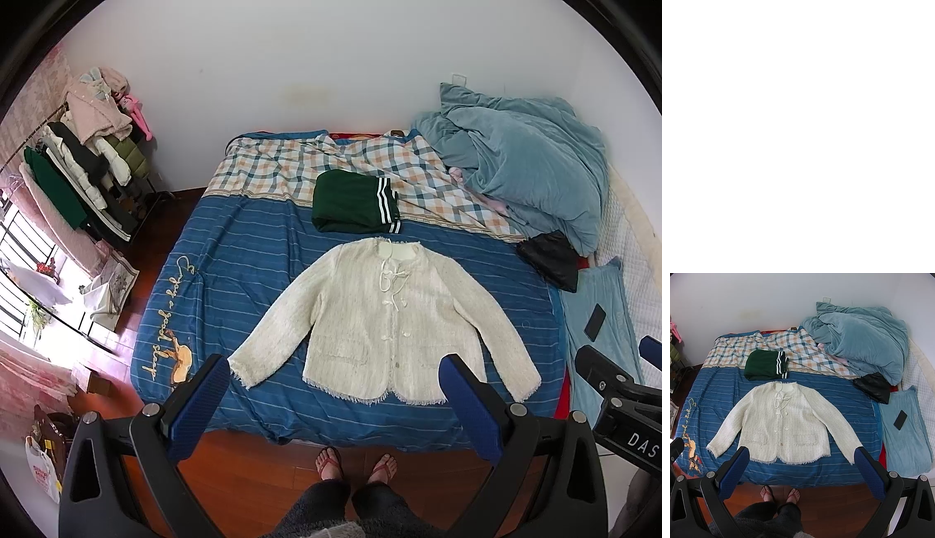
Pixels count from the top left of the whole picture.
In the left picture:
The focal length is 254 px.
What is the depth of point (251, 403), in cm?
57.3
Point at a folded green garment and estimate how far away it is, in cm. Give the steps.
Position in the image: (355, 203)
Edge pixels: (313, 199), (398, 205)
Apparent size = √((398 − 313)² + (205 − 199)²) = 85 px
Physical size ≈ 30.8 cm
Depth = focal length × physical size / apparent size = 254 × 30.8 / 85 = 92.0 cm
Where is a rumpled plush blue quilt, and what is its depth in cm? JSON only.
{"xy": [526, 165], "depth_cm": 66.3}
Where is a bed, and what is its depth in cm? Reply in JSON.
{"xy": [248, 264], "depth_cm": 81.6}
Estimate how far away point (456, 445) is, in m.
0.52
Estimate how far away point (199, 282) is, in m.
0.77
